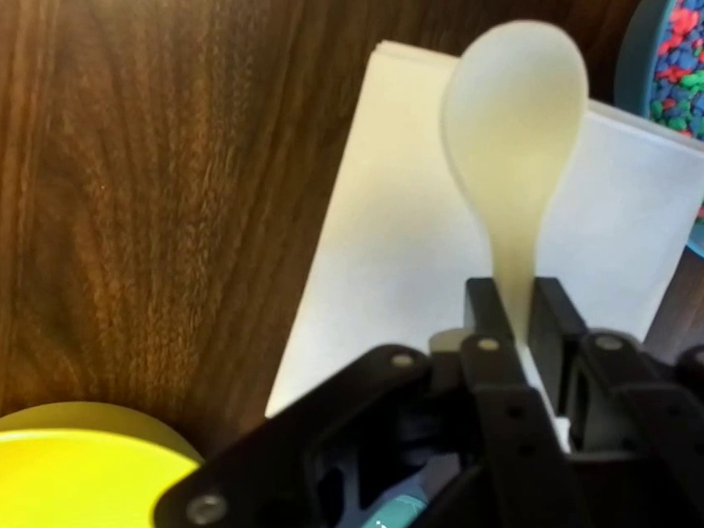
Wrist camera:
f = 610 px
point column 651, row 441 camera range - 88 millimeters
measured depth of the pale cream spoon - 162 millimeters
